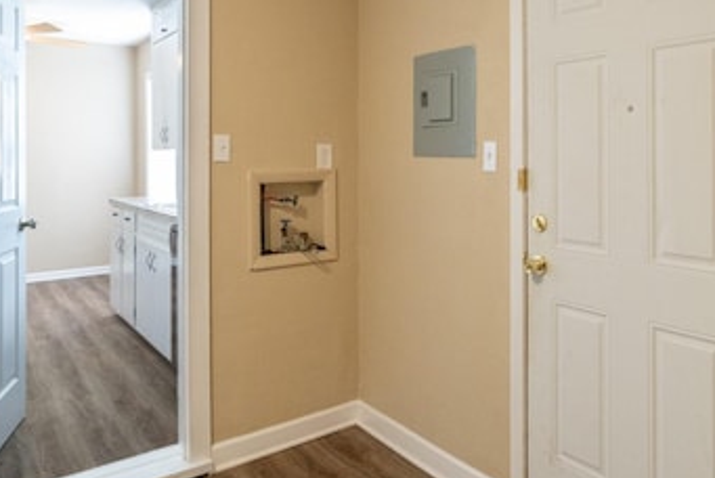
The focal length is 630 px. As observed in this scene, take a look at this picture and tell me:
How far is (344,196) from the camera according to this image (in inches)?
123

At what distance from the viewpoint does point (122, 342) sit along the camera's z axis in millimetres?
4779

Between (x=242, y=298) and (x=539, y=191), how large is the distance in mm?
1413

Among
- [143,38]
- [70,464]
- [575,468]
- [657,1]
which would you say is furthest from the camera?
[143,38]

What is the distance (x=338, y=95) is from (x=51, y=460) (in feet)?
6.93

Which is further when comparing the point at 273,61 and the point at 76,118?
the point at 76,118

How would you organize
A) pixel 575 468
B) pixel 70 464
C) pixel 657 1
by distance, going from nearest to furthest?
pixel 657 1, pixel 575 468, pixel 70 464

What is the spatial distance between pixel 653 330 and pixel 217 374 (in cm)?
181

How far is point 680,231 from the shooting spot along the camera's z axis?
172 cm

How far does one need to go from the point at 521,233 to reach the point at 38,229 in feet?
19.9

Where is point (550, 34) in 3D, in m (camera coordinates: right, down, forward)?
(0.65, -0.69, 2.07)

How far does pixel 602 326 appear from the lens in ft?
6.42

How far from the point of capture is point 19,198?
3202mm

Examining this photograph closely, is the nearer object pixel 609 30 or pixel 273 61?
pixel 609 30

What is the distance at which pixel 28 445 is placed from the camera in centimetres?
304

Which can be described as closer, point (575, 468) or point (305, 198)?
point (575, 468)

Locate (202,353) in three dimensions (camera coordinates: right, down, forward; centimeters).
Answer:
(-65, 49, 273)

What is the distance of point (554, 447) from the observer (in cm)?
214

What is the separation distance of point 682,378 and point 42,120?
6.90m

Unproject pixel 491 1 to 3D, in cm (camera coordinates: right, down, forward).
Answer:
(51, -89, 232)

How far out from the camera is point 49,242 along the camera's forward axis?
22.9ft

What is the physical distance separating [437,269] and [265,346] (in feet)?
2.89

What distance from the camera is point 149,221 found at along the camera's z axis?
4389 mm
